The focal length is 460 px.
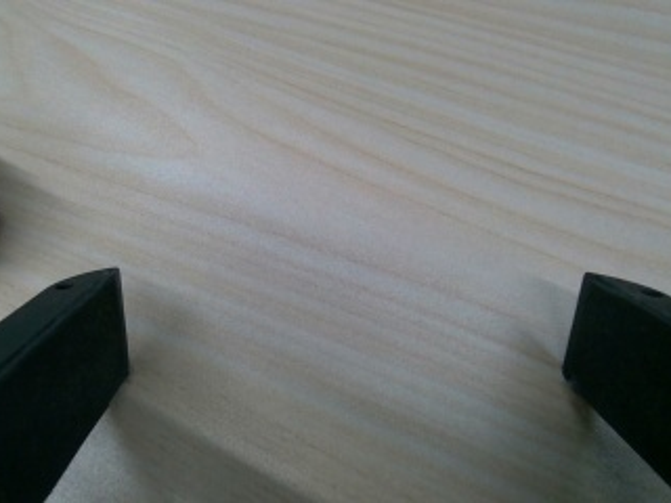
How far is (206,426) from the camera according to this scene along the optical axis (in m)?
0.09

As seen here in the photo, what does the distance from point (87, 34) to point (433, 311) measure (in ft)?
0.45

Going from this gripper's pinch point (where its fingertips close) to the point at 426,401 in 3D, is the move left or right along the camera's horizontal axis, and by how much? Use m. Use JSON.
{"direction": "right", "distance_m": 0.019}

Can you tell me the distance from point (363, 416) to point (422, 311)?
2.7cm

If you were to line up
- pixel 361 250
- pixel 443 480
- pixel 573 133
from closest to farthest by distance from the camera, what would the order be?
1. pixel 443 480
2. pixel 361 250
3. pixel 573 133

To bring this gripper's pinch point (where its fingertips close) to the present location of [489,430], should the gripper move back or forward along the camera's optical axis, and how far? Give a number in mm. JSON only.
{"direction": "back", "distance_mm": 18}

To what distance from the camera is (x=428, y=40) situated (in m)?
0.15

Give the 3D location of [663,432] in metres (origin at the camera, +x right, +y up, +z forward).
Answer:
(0.047, -0.026, 0.069)

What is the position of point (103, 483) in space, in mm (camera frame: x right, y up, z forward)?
(-45, -45, 85)

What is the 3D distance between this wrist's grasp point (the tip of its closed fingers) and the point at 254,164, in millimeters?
37

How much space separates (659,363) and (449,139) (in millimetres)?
78

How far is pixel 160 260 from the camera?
106mm

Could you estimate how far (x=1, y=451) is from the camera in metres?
0.05

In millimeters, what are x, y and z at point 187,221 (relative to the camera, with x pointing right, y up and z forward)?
(-37, 8, 111)

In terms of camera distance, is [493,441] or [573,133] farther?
[573,133]

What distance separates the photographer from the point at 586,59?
0.481 ft

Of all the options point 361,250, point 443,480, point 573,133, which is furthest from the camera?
point 573,133

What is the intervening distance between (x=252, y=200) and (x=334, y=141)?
2.9 centimetres

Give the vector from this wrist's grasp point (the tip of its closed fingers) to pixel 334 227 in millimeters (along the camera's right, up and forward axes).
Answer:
(0, 12, 1)

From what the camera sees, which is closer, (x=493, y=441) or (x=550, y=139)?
(x=493, y=441)

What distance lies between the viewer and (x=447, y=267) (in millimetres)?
111

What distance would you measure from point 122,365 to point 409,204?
77 millimetres

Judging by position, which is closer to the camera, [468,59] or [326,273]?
[326,273]

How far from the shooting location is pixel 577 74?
143mm

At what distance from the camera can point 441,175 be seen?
0.12 metres

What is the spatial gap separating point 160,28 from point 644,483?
17.2 centimetres

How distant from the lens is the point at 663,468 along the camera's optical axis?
6.9 centimetres
